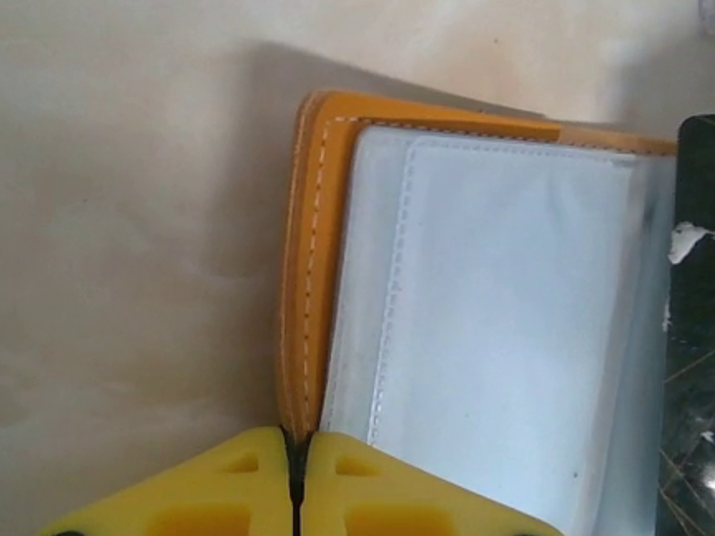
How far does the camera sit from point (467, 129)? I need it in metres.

0.104 metres

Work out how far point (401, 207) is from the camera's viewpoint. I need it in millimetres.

98 millimetres

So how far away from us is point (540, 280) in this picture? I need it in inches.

4.5 inches

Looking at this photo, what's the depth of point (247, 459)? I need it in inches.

3.2 inches

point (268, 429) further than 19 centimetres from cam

no

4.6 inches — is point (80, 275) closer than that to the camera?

yes

